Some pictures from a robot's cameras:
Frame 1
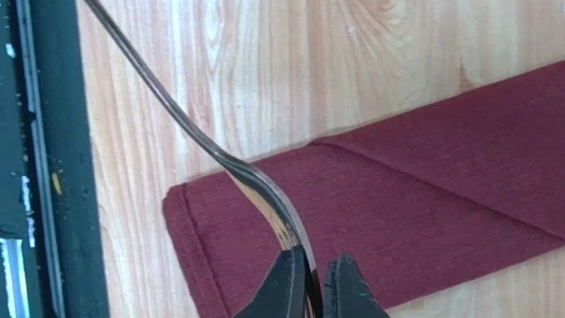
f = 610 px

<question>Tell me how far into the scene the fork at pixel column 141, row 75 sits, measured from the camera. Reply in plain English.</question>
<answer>From where the picture was taken, the fork at pixel column 141, row 75 is about 33.0 centimetres away.</answer>
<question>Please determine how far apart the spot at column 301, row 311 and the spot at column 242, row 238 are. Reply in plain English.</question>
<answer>A string stretched from the spot at column 301, row 311 to the spot at column 242, row 238 would measure 19.3 centimetres.</answer>
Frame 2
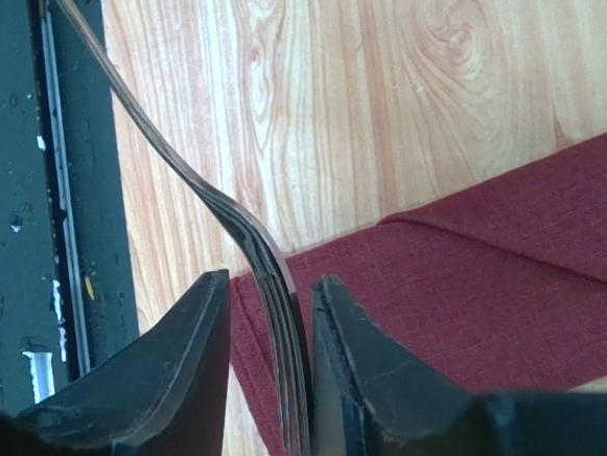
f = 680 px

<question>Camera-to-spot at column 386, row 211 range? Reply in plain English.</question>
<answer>Along the camera's viewing axis, the spot at column 386, row 211 is 30.1 centimetres out.</answer>
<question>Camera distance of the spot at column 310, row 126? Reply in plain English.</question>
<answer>The camera's distance to the spot at column 310, row 126 comes out to 30.7 centimetres.</answer>
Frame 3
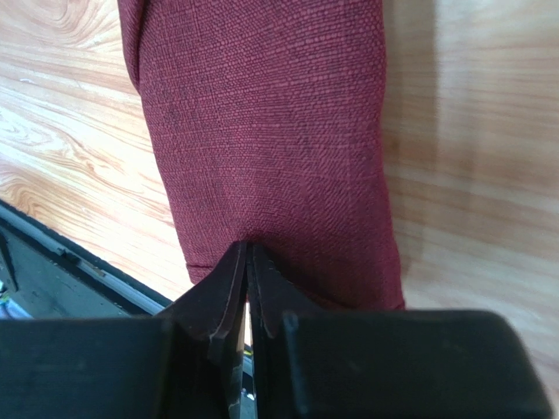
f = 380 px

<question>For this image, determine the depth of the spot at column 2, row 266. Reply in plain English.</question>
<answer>The photo places the spot at column 2, row 266 at a depth of 36.9 centimetres.</answer>
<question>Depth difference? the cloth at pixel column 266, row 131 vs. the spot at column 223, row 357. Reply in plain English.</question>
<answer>Seen from the camera, the cloth at pixel column 266, row 131 lies further off than the spot at column 223, row 357 by about 4.5 centimetres.</answer>
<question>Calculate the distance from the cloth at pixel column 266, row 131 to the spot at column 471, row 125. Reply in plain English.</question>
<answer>The vector from the cloth at pixel column 266, row 131 to the spot at column 471, row 125 has a length of 5.5 centimetres.</answer>
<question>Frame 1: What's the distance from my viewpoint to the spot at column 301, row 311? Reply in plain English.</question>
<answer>The camera is separated from the spot at column 301, row 311 by 10.9 centimetres.</answer>
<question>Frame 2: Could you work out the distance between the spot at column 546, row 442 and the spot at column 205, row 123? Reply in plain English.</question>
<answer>The actual distance between the spot at column 546, row 442 and the spot at column 205, row 123 is close to 29.5 centimetres.</answer>
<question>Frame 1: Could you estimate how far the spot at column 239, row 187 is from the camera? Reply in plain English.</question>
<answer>The range from the camera to the spot at column 239, row 187 is 30.0 centimetres.</answer>
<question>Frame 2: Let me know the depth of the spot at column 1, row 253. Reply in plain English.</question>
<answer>Along the camera's viewing axis, the spot at column 1, row 253 is 33.4 centimetres out.</answer>
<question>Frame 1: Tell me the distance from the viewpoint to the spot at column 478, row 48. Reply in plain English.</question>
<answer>The z-distance from the camera to the spot at column 478, row 48 is 30.1 centimetres.</answer>
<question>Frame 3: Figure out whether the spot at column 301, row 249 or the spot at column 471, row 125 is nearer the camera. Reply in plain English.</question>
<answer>Weighing the spot at column 471, row 125 against the spot at column 301, row 249 for camera distance, the nearer is the spot at column 471, row 125.</answer>
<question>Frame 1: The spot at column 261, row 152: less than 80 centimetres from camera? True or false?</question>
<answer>true</answer>
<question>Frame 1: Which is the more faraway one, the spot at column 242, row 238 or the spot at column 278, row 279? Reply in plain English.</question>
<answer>Comparing the spot at column 278, row 279 and the spot at column 242, row 238, the more distant object is the spot at column 242, row 238.</answer>
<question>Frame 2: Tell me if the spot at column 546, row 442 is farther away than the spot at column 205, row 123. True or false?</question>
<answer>false</answer>
